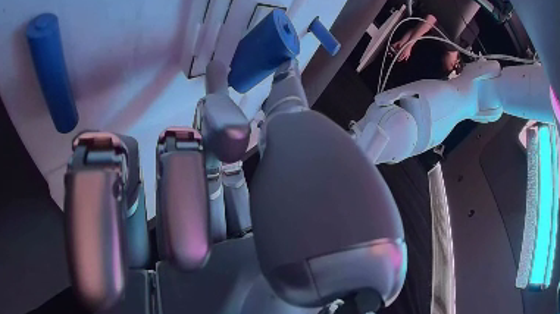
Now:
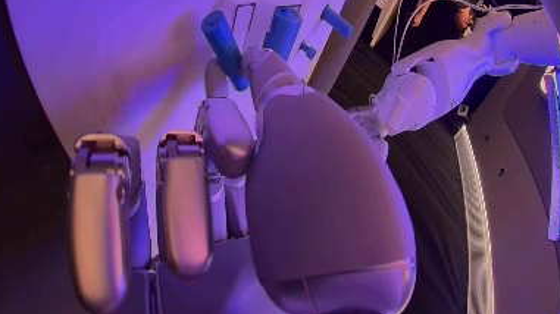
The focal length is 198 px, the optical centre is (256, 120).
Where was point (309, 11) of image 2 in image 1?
[296, 18]
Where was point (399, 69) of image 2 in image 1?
[382, 100]
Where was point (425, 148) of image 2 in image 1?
[399, 180]
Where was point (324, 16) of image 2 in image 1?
[312, 29]
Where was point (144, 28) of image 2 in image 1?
out of view
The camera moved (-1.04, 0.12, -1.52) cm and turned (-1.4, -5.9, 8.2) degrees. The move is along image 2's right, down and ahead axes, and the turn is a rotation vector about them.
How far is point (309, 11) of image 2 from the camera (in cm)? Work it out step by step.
In image 1: (296, 18)
Lens distortion: too large to triangulate
Depth ≈ 21.8 cm
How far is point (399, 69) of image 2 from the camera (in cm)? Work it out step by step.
In image 1: (382, 100)
Lens distortion: too large to triangulate
Depth ≈ 31.9 cm
